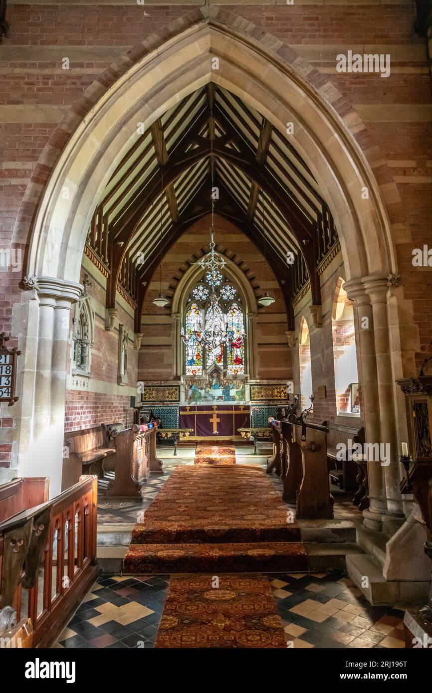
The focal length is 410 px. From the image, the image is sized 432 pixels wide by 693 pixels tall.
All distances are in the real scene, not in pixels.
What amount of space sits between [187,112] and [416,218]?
6.11m

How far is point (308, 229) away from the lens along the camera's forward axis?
964cm

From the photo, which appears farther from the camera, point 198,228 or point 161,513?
point 198,228

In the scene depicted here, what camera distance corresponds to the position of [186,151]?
9812 mm

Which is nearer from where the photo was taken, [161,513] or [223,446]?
[161,513]

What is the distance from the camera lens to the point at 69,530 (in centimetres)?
312

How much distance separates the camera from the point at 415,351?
4238 millimetres

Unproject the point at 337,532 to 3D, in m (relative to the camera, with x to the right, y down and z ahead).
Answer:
(1.22, 1.87, 4.11)

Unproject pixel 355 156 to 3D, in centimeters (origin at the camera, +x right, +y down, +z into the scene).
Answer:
(158, -216, 466)

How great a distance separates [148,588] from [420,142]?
5.33 m

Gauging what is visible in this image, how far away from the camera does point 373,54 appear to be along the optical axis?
4910 mm

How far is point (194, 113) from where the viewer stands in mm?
9039

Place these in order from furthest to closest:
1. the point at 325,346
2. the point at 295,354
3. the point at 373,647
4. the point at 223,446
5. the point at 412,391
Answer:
the point at 295,354 > the point at 223,446 > the point at 325,346 > the point at 412,391 > the point at 373,647

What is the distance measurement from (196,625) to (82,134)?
506cm

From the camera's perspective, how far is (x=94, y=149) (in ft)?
16.4

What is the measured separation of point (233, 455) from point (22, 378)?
240 inches

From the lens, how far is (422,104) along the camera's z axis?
15.5 ft

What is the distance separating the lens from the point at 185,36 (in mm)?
5008

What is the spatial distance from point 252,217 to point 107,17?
25.7ft

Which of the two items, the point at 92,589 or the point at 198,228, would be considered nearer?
the point at 92,589

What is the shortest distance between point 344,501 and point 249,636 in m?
3.39

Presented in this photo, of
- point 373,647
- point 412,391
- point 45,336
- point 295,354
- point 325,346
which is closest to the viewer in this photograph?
point 373,647

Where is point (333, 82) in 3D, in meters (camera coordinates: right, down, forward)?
(1.39, -3.12, 4.85)
